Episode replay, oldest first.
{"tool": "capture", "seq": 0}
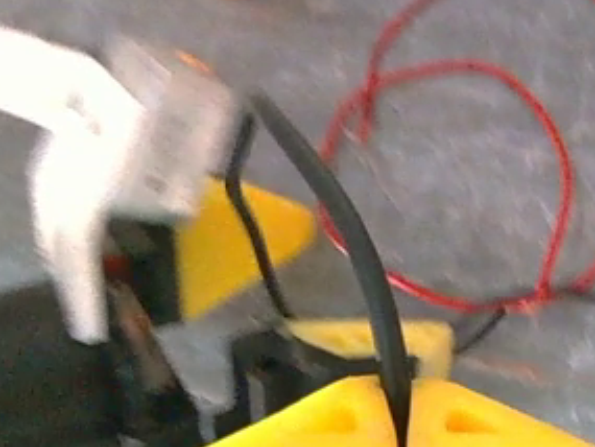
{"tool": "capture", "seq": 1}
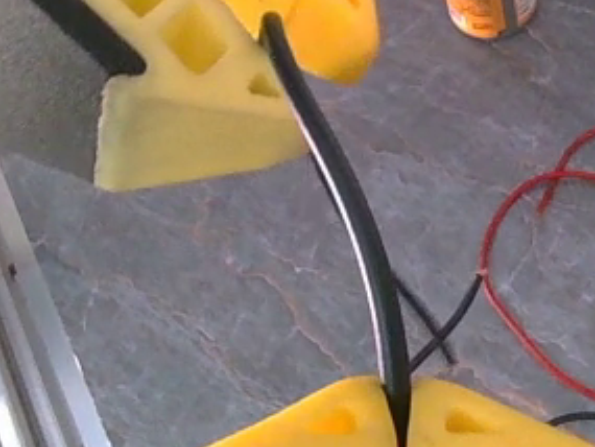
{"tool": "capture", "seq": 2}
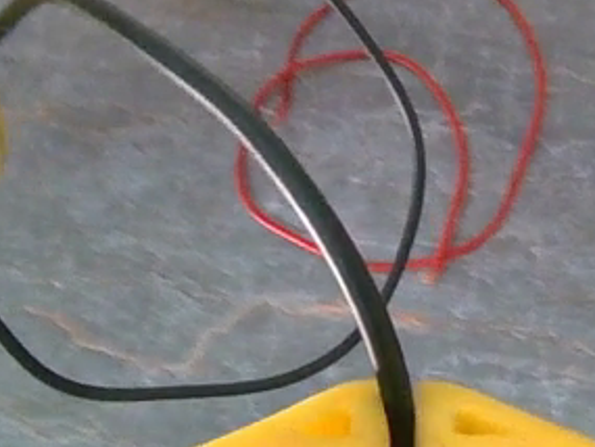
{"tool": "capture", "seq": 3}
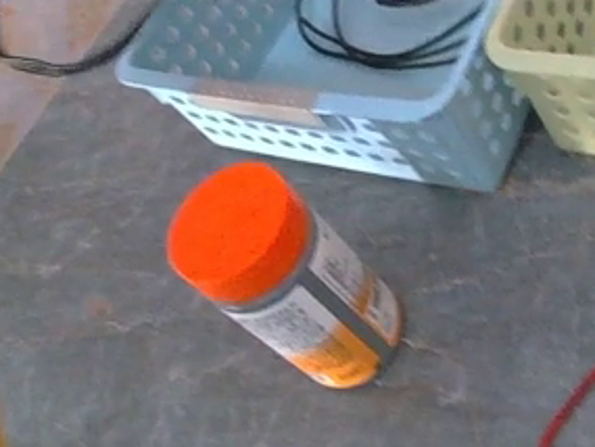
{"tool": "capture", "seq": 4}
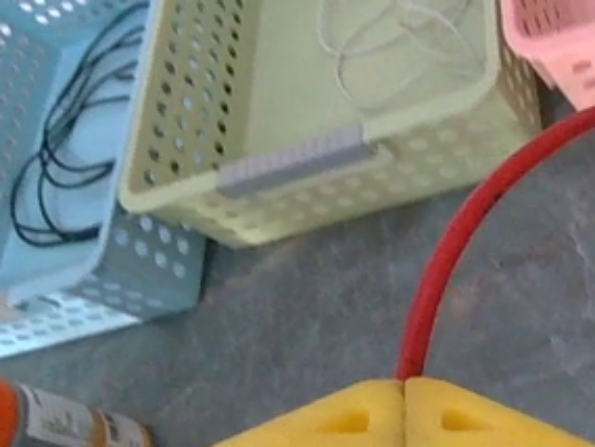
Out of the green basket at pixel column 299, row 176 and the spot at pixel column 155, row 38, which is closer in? the green basket at pixel column 299, row 176
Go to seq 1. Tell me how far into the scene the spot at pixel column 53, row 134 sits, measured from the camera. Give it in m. 0.147 m
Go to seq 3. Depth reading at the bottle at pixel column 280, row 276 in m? 0.305 m
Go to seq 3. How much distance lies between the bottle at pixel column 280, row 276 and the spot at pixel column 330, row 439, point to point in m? 0.100 m
